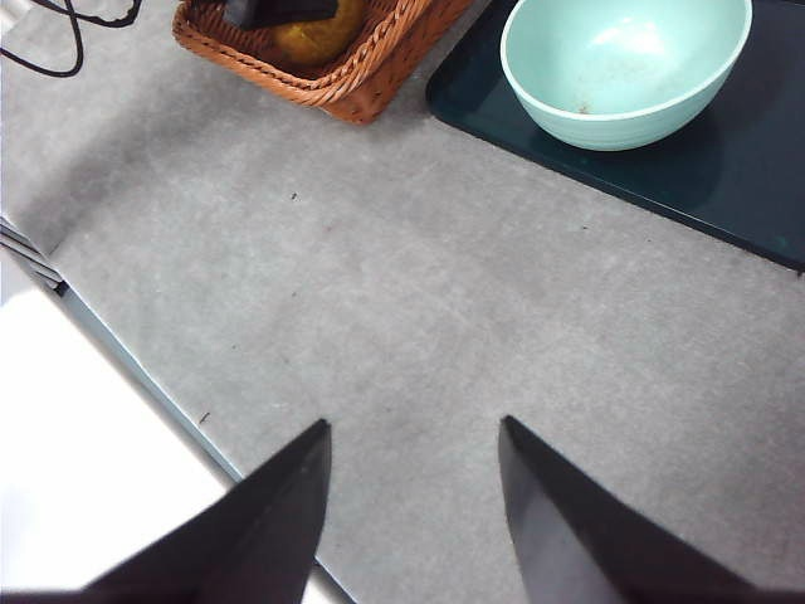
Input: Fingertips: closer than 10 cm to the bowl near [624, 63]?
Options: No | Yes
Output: No
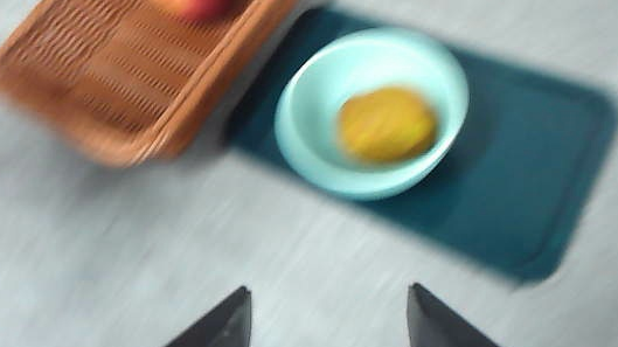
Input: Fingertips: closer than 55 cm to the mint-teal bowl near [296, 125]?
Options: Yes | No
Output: Yes
